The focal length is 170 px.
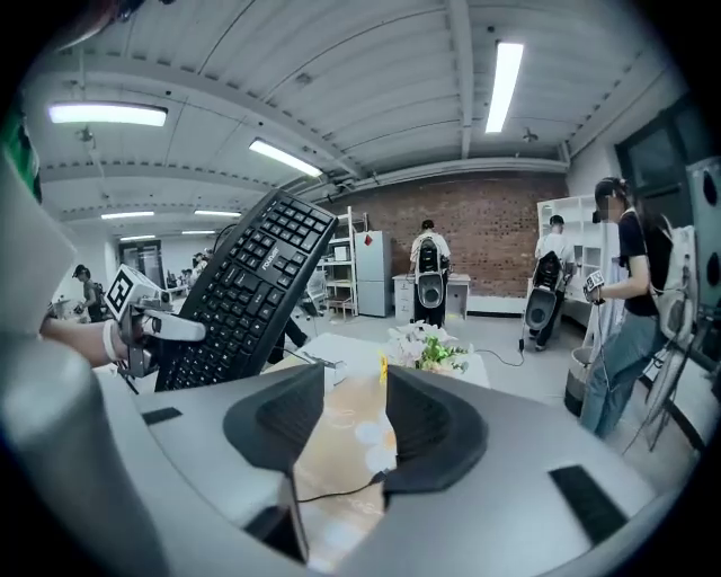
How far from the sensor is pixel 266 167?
102.72 inches

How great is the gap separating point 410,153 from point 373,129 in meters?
0.951

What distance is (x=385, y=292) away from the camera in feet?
10.037

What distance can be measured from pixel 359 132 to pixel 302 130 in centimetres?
81.7

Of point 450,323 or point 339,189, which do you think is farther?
point 339,189

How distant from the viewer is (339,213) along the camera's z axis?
3.821 metres

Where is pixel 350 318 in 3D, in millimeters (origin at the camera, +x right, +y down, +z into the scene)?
(-116, 663, 3209)

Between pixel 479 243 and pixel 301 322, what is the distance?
11.665 feet

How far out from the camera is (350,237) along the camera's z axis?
9.873ft

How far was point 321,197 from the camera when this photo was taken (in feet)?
12.613

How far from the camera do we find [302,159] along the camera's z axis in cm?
206.1

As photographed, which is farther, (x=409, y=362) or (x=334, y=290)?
(x=334, y=290)

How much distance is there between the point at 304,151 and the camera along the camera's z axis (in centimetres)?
230.9

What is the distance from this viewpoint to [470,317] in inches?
106.34

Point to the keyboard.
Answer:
(248, 286)

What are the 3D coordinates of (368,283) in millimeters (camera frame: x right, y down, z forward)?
(217, -5, 3074)

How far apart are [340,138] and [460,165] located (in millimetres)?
1910

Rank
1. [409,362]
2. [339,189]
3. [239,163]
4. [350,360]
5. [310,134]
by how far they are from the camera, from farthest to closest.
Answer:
[339,189] > [239,163] > [310,134] > [350,360] > [409,362]
